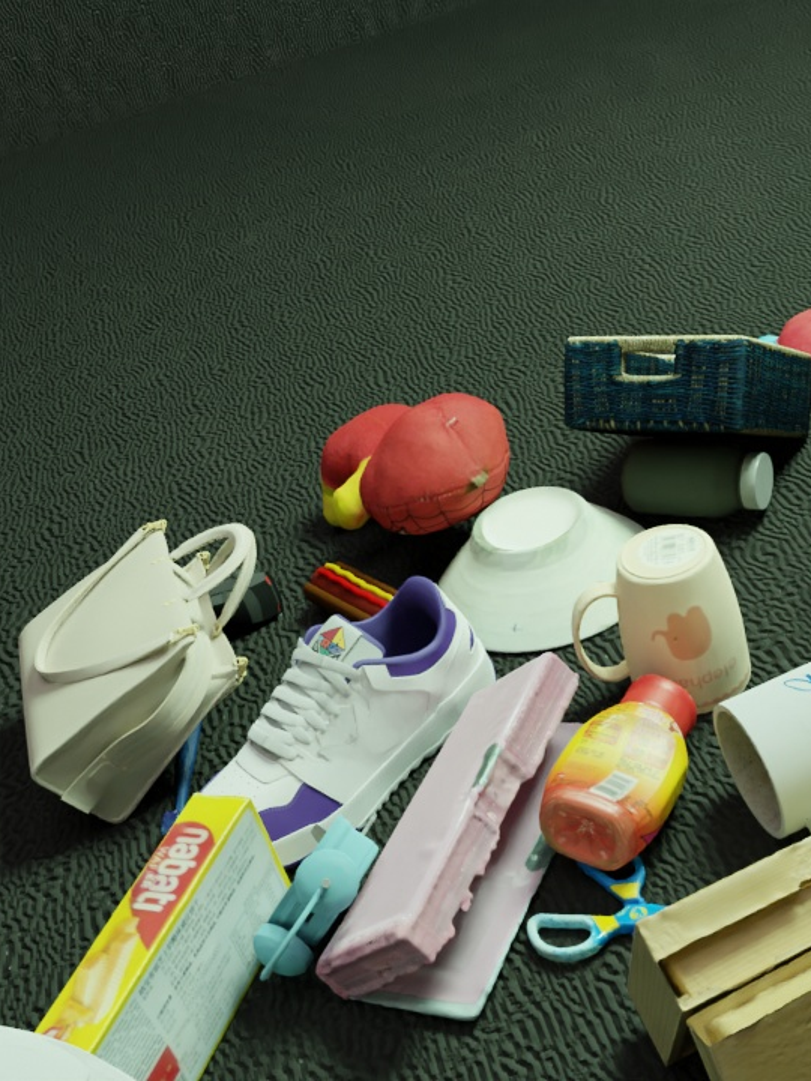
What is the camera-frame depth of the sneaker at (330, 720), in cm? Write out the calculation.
Edge pixels: (452, 602), (259, 816)
Actual span parallel to the image plane ≈ 18.6 cm
Apparent span = √((452 − 259)² + (816 − 602)²) = 288 px
Focal length ≈ 1380 px
Depth = focal length × actual span ÷ apparent span = 1380 × 18.6 ÷ 288 = 89.1 cm
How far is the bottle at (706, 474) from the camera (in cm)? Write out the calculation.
Edge pixels: (621, 475), (774, 485)
Actual span parallel to the image plane ≈ 11.9 cm
Apparent span = √((774 − 621)² + (485 − 475)²) = 153 px
Depth = focal length × actual span ÷ apparent span = 1380 × 11.9 ÷ 153 = 107.3 cm
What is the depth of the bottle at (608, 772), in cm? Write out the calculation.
Edge pixels: (668, 678), (578, 862)
Actual span parallel to the image plane ≈ 12.3 cm
Apparent span = √((668 − 578)² + (862 − 678)²) = 205 px
Depth = focal length × actual span ÷ apparent span = 1380 × 12.3 ÷ 205 = 82.8 cm
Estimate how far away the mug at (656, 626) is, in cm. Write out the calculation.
Edge pixels: (698, 528), (698, 712)
Actual span parallel to the image plane ≈ 12.0 cm
Apparent span = 712 − 528 = 184 px
Depth = focal length × actual span ÷ apparent span = 1380 × 12.0 ÷ 184 = 90.0 cm
